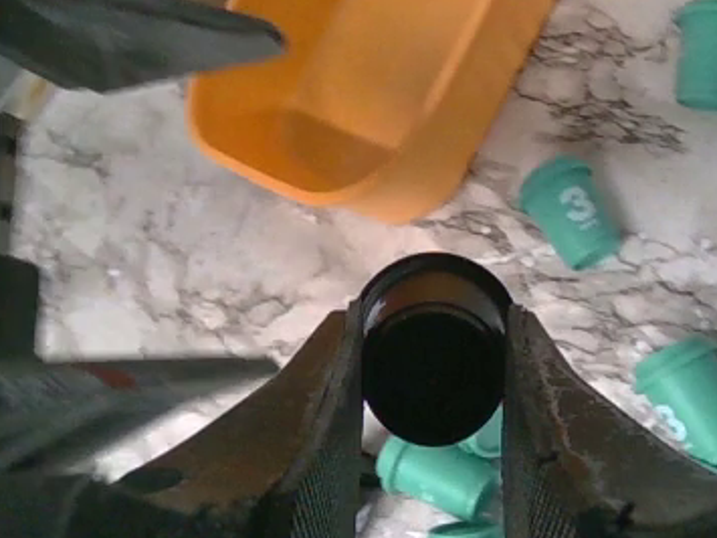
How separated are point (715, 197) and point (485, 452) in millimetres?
144

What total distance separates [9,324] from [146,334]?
27.1 cm

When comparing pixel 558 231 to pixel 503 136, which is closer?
pixel 558 231

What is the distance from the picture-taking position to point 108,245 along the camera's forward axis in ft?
1.838

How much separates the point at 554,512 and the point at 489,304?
7.4 centimetres

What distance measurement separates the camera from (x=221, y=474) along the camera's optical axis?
0.259ft

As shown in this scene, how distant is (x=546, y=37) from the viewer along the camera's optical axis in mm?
391

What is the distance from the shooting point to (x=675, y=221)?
12.86 inches

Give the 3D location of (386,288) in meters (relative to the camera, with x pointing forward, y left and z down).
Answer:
(0.141, -0.005, 0.003)

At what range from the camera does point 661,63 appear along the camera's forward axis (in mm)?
351

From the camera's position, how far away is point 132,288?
1.742ft

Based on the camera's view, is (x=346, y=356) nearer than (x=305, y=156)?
Yes

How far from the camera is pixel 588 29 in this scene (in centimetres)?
37.9

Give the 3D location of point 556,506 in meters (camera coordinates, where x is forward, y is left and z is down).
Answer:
(0.063, -0.016, 0.019)

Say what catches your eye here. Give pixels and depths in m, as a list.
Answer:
- black capsule [433, 348]: 0.128 m

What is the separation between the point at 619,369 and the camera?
1.060 ft

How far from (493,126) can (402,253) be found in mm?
79

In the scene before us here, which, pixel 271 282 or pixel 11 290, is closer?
pixel 11 290
